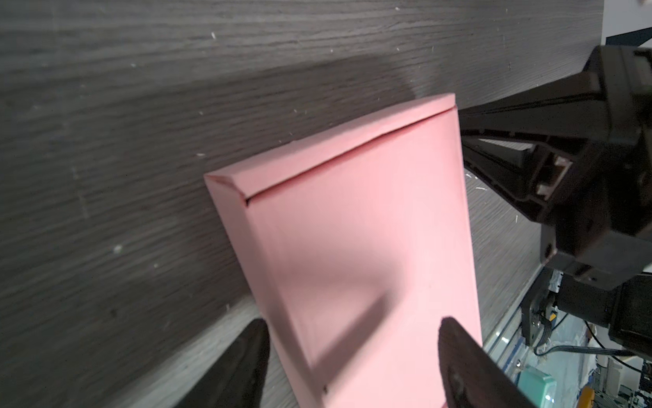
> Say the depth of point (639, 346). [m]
Roughly 0.268 m from the viewpoint.
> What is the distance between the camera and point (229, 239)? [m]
Looks like 0.108 m.
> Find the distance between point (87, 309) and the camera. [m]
Roughly 0.090 m from the viewpoint.
